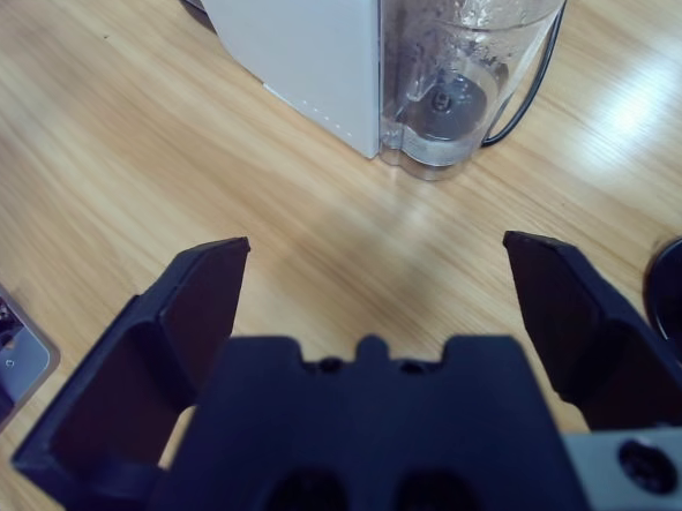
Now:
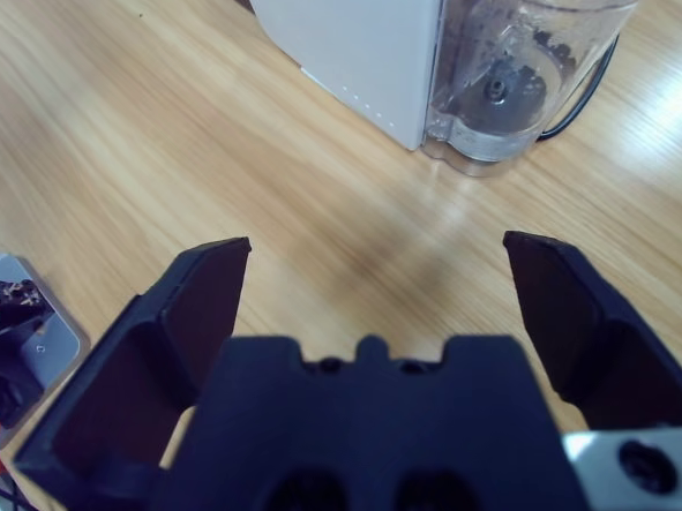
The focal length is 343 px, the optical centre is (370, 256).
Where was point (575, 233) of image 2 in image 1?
[521, 228]
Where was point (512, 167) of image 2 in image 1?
[462, 171]
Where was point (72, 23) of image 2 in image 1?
[37, 45]
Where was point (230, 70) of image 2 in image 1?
[194, 87]
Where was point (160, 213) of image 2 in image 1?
[128, 226]
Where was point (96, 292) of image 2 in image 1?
[65, 305]
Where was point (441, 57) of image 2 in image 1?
[385, 72]
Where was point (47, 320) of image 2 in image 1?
[16, 334]
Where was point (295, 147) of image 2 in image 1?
[260, 157]
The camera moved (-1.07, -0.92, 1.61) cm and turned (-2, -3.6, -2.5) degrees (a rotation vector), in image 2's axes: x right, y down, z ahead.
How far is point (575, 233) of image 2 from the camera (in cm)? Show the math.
Match in image 1: (521, 228)
Lens distortion: small
Without the rotation = (521, 228) rotated by (2, 3.6, 2.5) degrees = (549, 222)
Parallax in x = 549 − 575 = -26 px
Pixels from centre = 549 − 370 = 179 px
Depth = (focal length × move right − pixels from centre × move ahead) / parallax = (343 × (-1.07) − 179 × 1.61) / (-26) = (-367.01 − 288.19) / (-26) = -655.2 / (-26) = 25.2 cm
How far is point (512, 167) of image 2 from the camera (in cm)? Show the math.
Match in image 1: (462, 171)
Lens distortion: small
Without the rotation = (462, 171) rotated by (2, 3.6, 2.5) degrees = (491, 161)
Parallax in x = 491 − 512 = -21 px
Pixels from centre = 491 − 370 = 121 px
Depth = (focal length × move right − pixels from centre × move ahead) / parallax = (343 × (-1.07) − 121 × 1.61) / (-21) = (-367.01 − 194.81) / (-21) = -561.82 / (-21) = 26.8 cm
